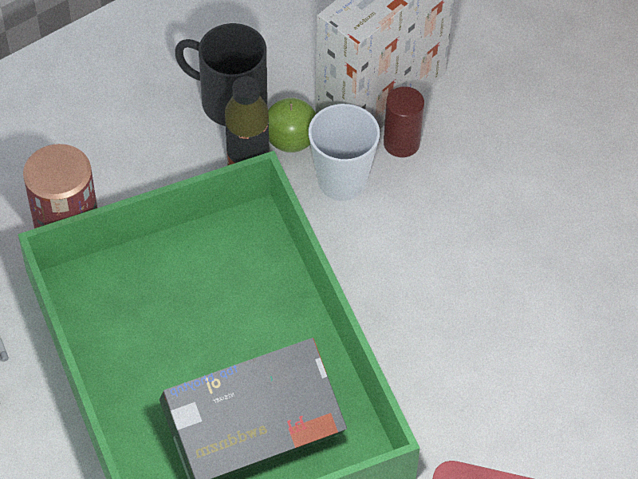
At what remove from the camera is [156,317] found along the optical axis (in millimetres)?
2018

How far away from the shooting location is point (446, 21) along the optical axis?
2.119 meters

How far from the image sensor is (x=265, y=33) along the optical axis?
2.244 meters

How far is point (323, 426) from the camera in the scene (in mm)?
1877

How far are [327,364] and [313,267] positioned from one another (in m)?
0.111

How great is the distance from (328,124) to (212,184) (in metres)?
0.152

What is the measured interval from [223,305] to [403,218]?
0.235m

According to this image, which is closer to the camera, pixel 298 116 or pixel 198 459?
pixel 198 459

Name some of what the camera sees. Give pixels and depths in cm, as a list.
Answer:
- cup (343, 141): 211.0 cm
- bottle (246, 121): 203.0 cm

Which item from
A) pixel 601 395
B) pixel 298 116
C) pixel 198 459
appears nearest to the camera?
pixel 198 459

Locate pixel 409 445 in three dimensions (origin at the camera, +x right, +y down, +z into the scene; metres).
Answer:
(0.092, 0.209, 1.857)

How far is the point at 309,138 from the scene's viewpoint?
2.040 meters

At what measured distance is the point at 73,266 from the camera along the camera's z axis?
6.736 feet

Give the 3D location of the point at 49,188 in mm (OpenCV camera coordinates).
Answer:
(-292, -56, 1981)

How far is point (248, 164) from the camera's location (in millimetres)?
2045

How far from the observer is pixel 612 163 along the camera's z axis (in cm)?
214.4

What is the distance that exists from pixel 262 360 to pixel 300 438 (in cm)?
8.9

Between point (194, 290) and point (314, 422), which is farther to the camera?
point (194, 290)
